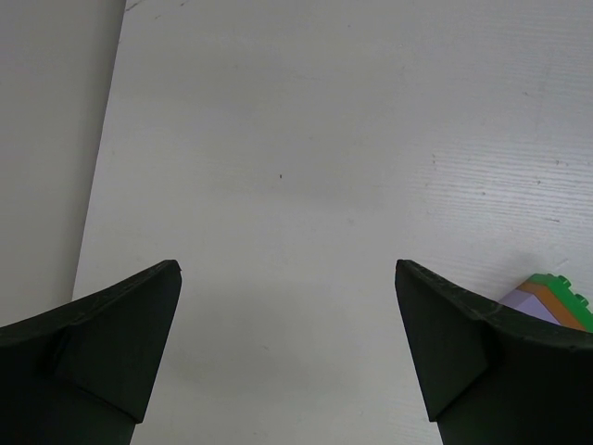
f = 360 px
Prompt: Would the NumPy slice img[:, img.shape[1] // 2:] include the purple lego at (523, 301)?
Response: yes

Prompt: Would lifting the purple lego at (523, 301) straight up in the picture leave it on the left side of the image?
Response: no

